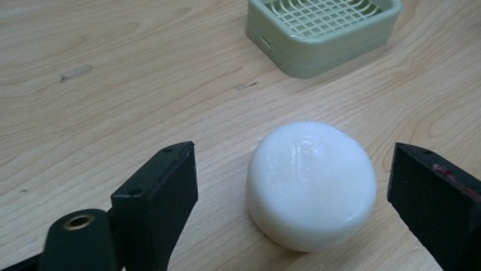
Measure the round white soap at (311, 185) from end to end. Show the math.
Physical span ≈ 6.5 cm
Edge pixels: (311, 121), (311, 251)
Apparent span = 251 - 121 = 130 px
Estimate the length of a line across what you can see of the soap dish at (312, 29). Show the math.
Physical span ≈ 12.8 cm
Edge pixels: (247, 35), (389, 35)
Apparent span = 389 - 247 = 142 px
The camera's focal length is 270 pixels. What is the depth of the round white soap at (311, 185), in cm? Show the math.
Depth = focal length · physical span / apparent span = 270 · 6.5 / 130 = 13.5 cm
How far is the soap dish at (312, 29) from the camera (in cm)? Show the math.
Depth = focal length · physical span / apparent span = 270 · 12.8 / 142 = 24.3 cm
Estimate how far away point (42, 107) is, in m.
0.180
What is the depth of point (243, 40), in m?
0.237
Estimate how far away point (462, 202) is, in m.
0.067
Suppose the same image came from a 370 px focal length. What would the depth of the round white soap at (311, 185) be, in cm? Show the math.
Depth = focal length · physical span / apparent span = 370 · 6.5 / 130 = 18.5 cm
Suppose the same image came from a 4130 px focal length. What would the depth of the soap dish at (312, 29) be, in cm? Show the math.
Depth = focal length · physical span / apparent span = 4130 · 12.8 / 142 = 372.3 cm
